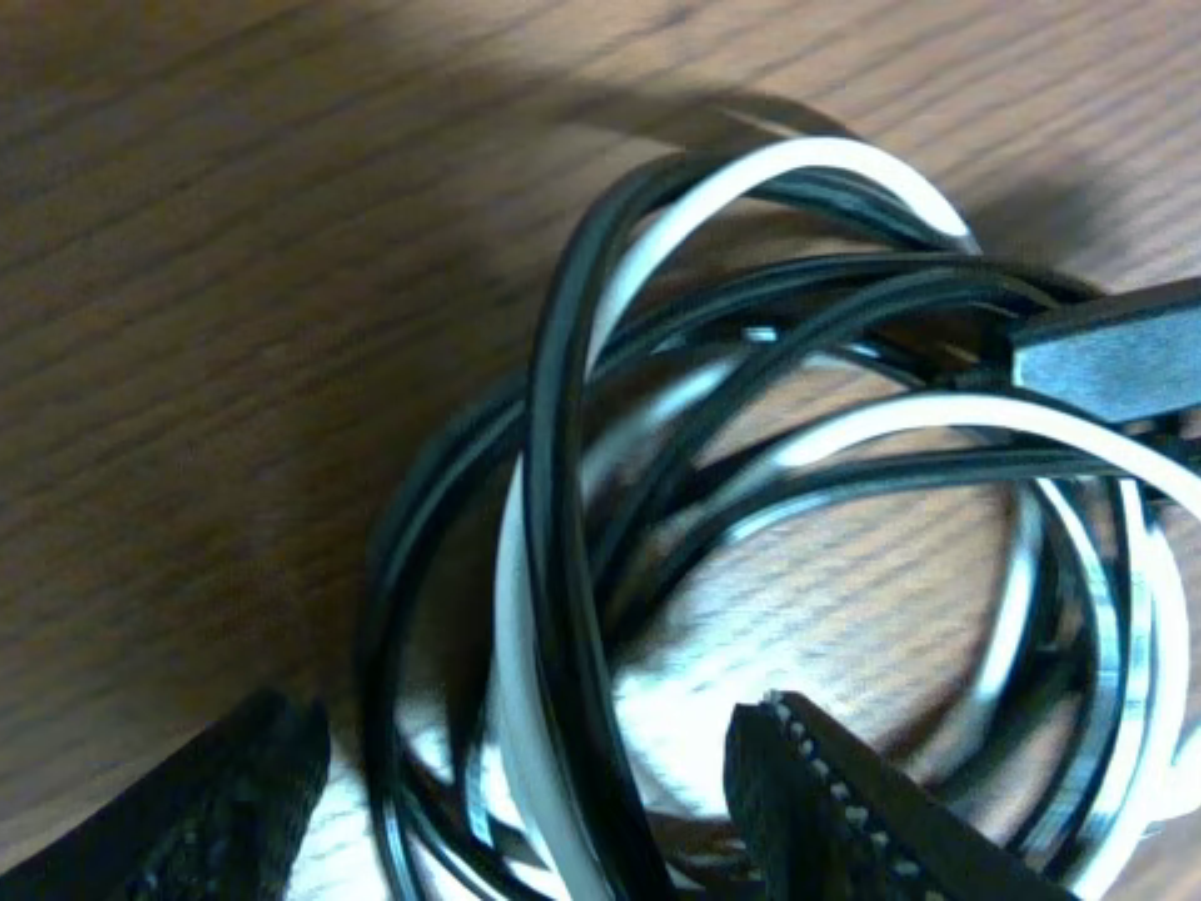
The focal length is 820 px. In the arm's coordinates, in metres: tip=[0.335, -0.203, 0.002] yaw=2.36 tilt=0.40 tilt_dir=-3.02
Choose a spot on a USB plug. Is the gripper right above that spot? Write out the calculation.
USB plug: pixel (1162, 339)
Where the gripper would land: (523, 739)
Gap right in the picture ≈ 0.069 m
Gap up in the picture ≈ 0.047 m
Picture right, in the arm's axes = (cos(yaw), sin(yaw)) = (cos(2.36), sin(2.36)) = (-0.710, 0.704)
Picture up, in the arm's axes = (-sin(yaw), cos(yaw)) = (-0.704, -0.710)
Move = gap right × picture right + gap up × picture up = 0.069 × (-0.710, 0.704) + 0.047 × (-0.704, -0.710) = (-0.082, 0.015) m
Target = tip + move = (0.335, -0.203) + (-0.082, 0.015) = (0.253, -0.188) m
Length of the move = √((-0.082)² + 0.015²) = 0.083 m
Lined up (within 0.02 m)? 0.083 ≥ 0.02, so no
